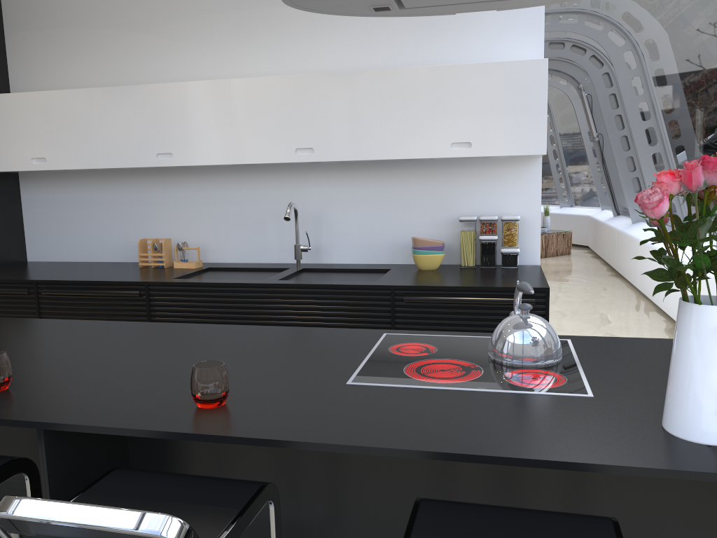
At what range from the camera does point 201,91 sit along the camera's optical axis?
383cm

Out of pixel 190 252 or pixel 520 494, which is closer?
pixel 520 494

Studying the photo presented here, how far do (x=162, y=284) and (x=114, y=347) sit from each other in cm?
146

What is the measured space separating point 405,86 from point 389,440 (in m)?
2.64

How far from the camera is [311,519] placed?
5.64 feet

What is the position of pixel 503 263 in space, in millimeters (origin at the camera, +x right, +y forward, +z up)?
(874, 3753, 36)

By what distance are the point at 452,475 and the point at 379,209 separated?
8.54ft

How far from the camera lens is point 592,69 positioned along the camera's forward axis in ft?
27.8

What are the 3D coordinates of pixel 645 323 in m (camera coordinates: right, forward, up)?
(2.71, 5.86, -0.51)

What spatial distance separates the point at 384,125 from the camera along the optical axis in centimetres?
361

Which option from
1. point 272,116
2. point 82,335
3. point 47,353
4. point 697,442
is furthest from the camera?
point 272,116

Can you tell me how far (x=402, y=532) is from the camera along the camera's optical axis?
166cm

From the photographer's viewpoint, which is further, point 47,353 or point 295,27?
point 295,27

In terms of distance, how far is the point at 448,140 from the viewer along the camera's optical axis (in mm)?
3545

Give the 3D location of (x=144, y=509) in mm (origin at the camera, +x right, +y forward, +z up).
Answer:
(-445, 1291, -500)

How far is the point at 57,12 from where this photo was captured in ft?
14.3

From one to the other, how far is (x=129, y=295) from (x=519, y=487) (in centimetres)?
273

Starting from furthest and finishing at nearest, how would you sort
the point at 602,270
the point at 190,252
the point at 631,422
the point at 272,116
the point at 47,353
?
the point at 602,270 → the point at 190,252 → the point at 272,116 → the point at 47,353 → the point at 631,422

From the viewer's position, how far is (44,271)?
13.5 ft

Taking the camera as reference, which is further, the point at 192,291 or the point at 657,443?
the point at 192,291

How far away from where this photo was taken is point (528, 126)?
3435 millimetres

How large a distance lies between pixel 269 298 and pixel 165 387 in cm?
174

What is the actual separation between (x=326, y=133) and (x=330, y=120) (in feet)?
0.25
